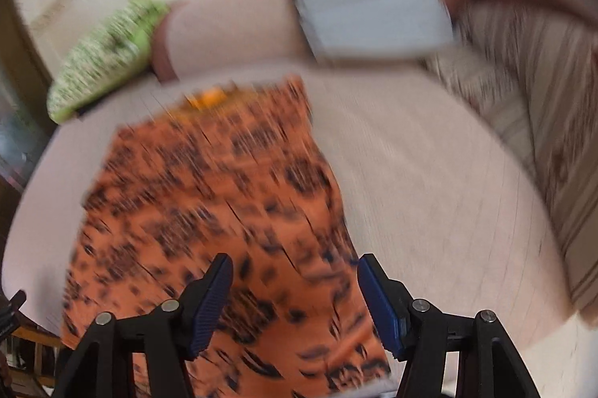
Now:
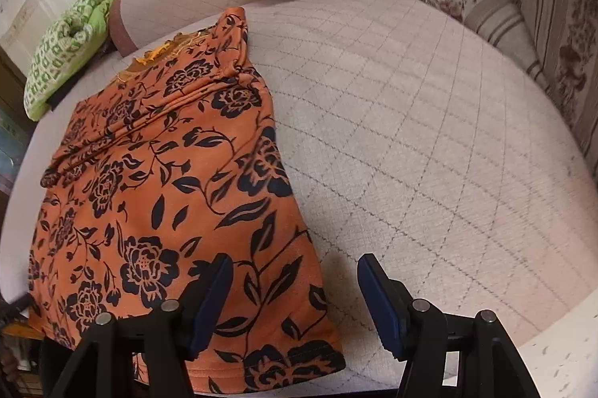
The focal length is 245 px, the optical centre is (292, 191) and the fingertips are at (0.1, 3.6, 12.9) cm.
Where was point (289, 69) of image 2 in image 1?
[346, 153]
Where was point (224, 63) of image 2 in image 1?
[292, 139]
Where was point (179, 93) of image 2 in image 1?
[250, 158]
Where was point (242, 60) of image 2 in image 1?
[310, 142]
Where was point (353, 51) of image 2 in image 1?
[395, 143]
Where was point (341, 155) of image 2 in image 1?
[389, 239]
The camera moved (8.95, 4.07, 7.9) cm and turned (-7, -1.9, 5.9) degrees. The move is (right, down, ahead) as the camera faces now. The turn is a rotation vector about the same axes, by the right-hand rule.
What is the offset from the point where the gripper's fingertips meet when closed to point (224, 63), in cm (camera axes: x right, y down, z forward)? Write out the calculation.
Same point in image 1: (292, 139)
Lens distortion: too large to triangulate
Estimated depth ≈ 27.8 cm
Right of the camera ≈ -8.8 cm
Down from the camera ≈ -16.7 cm
Offset = (right, down, depth) - fingertips = (-8.8, -16.7, 27.8) - (0.1, 3.6, 12.9) = (-8.9, -20.3, 14.9) cm
Between the fingers? no
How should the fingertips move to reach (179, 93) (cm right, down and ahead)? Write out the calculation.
Same point in image 1: (250, 158)
Lens distortion: too large to triangulate
Estimated depth ≈ 27.3 cm
Right of the camera ≈ -14.6 cm
Down from the camera ≈ -12.7 cm
Offset = (right, down, depth) - fingertips = (-14.6, -12.7, 27.3) - (0.1, 3.6, 12.9) = (-14.7, -16.3, 14.4) cm
Between the fingers? no
